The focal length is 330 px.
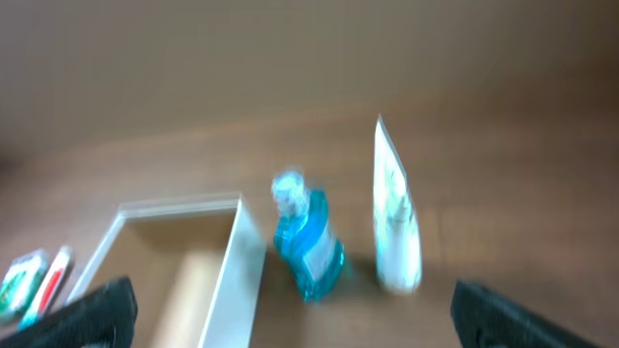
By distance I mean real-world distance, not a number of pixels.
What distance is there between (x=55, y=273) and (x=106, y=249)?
19.2 centimetres

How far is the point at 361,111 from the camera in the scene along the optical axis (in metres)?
0.657

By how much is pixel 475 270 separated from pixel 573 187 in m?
0.183

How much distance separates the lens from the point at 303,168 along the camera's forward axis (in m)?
0.579

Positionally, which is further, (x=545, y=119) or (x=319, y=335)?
(x=545, y=119)

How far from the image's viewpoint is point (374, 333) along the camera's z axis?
1.190 ft

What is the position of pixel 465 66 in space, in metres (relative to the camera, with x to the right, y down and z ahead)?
(0.287, -0.197, 0.608)

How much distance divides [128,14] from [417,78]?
0.549 m

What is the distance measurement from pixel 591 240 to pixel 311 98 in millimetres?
496

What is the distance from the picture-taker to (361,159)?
56.2 centimetres

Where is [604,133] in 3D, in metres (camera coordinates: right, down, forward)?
(0.425, -0.058, 0.481)

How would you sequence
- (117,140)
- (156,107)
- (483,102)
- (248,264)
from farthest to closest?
(117,140) → (156,107) → (483,102) → (248,264)

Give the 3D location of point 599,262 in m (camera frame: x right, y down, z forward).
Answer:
(0.313, 0.095, 0.361)

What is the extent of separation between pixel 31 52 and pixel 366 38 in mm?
676

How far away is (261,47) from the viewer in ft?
2.012

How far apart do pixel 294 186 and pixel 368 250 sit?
18.2 centimetres

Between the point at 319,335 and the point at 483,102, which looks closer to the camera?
the point at 319,335

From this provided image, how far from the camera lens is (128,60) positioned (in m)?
0.654

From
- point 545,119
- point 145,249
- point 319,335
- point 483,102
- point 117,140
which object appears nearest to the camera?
point 319,335

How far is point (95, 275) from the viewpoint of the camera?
1.281ft

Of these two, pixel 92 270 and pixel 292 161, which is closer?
pixel 92 270

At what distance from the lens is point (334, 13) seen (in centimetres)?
56.0

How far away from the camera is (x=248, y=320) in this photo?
0.391m
